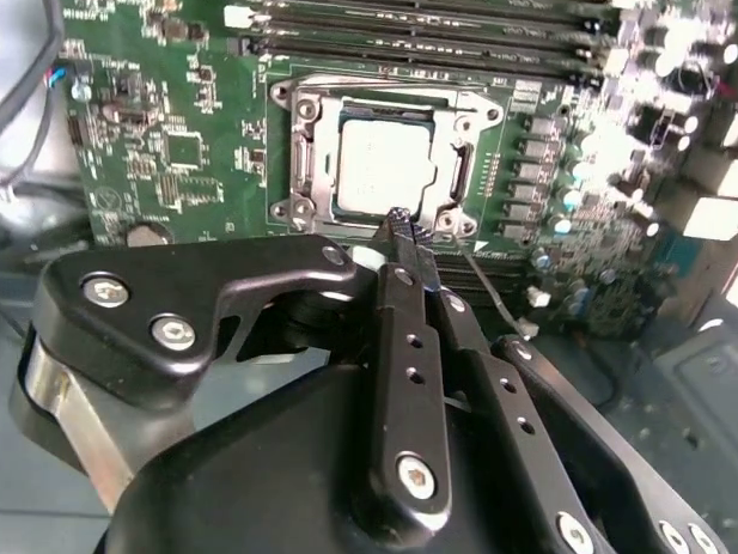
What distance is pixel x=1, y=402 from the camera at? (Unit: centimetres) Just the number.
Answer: 19.9
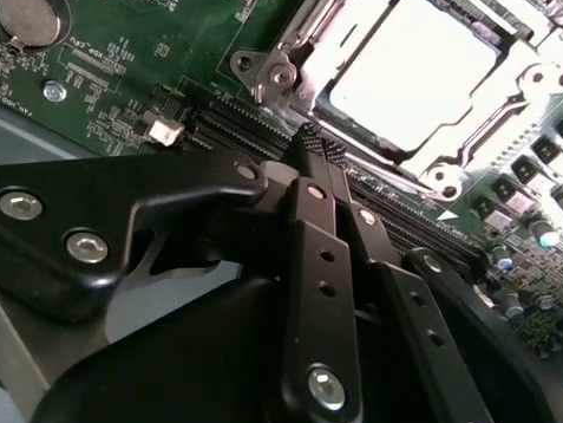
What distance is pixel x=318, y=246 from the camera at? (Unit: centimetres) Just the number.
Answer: 9.4
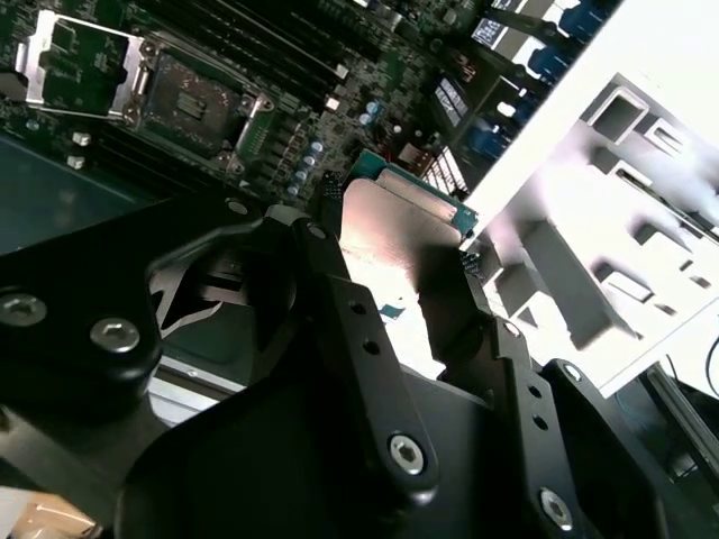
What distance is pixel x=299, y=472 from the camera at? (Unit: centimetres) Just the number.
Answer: 6.1
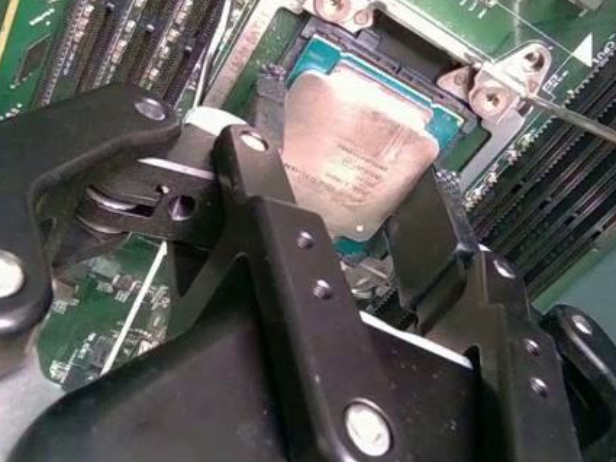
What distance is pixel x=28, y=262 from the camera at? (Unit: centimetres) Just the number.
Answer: 6.4
